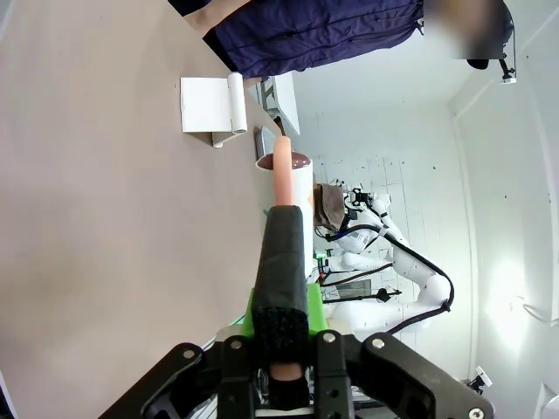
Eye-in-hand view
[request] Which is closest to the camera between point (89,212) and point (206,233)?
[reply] Point (89,212), it seems.
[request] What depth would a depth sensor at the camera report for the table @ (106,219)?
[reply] 12.1 in from the camera.
